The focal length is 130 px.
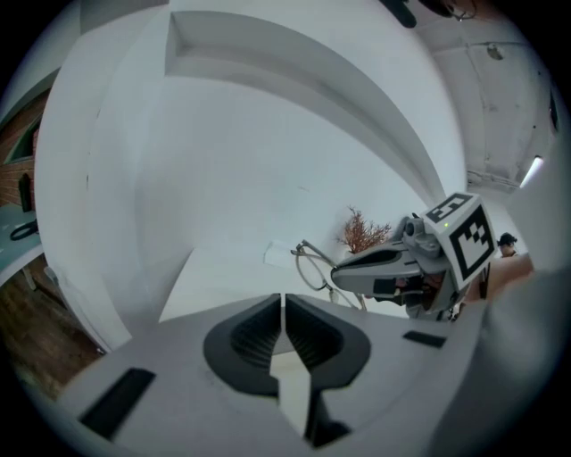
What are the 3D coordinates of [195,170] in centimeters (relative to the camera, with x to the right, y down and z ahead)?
(-27.1, -17.5, 34.4)

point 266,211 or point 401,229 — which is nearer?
point 266,211

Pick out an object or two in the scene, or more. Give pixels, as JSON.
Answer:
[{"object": "glasses", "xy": [312, 263]}]

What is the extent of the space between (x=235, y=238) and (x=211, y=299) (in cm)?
23.6

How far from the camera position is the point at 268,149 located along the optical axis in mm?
397

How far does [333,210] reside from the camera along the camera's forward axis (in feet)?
1.831

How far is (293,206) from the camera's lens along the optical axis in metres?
0.491

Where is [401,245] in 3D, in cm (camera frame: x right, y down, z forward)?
(15.5, 2.2, 14.6)

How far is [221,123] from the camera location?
1.059 feet

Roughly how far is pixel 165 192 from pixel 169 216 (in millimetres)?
77

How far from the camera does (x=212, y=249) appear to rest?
43.7cm

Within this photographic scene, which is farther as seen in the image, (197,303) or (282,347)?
(197,303)

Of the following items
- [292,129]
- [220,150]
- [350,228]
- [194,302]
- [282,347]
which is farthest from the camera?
[350,228]

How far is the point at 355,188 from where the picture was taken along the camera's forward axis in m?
0.566

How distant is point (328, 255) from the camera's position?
0.632m

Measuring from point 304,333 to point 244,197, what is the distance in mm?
413

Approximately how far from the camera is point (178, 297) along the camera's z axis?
0.218m

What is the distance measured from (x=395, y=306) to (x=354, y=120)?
2.488ft
